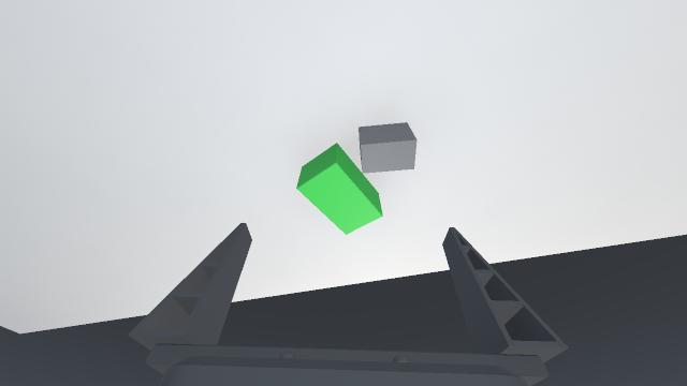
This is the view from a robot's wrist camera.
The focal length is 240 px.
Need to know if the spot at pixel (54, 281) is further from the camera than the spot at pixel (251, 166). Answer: yep
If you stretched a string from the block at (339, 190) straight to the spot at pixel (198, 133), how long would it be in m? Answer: 0.098
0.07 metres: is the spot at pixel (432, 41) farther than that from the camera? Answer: yep
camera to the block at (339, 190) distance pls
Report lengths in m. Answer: 0.150
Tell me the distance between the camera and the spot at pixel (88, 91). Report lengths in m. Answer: 0.140
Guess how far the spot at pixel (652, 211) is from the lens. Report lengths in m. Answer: 0.196
